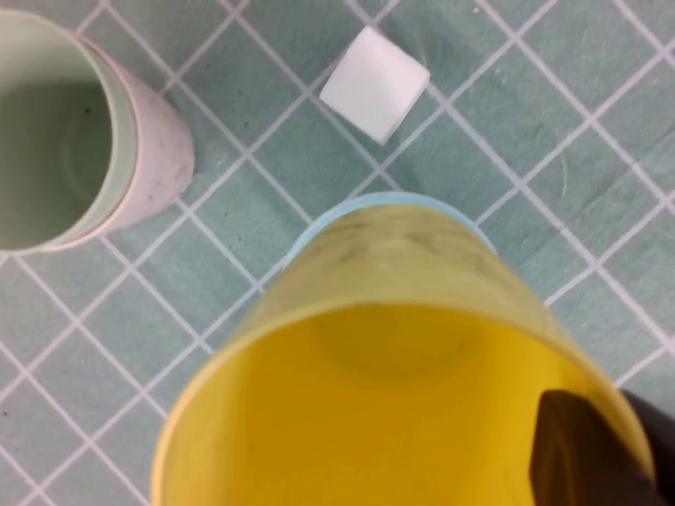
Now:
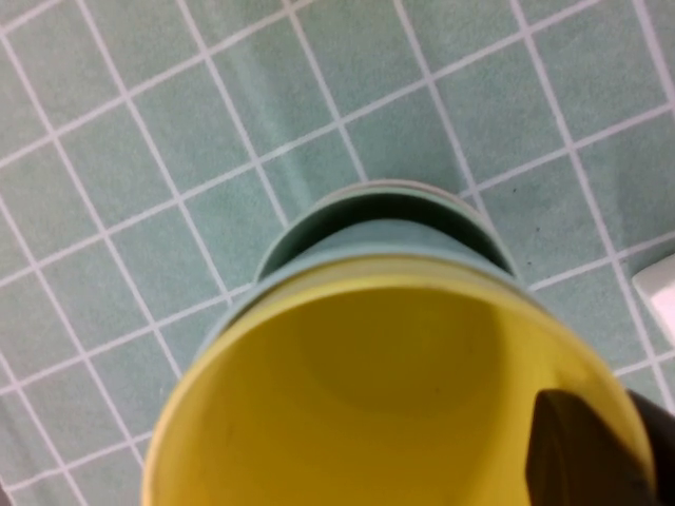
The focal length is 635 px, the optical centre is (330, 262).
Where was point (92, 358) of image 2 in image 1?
out of view
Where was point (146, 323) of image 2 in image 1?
out of view
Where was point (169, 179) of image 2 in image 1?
out of view
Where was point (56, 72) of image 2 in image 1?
out of view
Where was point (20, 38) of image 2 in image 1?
out of view
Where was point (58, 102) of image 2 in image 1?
out of view
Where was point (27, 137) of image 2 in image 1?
out of view
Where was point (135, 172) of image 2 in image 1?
out of view
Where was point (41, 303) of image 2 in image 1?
out of view
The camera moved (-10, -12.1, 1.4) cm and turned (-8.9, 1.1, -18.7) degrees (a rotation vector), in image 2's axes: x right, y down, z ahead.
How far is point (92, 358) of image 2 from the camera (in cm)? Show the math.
Same point in image 1: out of view, so can't triangulate
Estimated depth ≈ 34.5 cm
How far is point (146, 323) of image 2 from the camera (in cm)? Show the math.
Same point in image 1: out of view, so can't triangulate
Estimated depth ≈ 33.6 cm
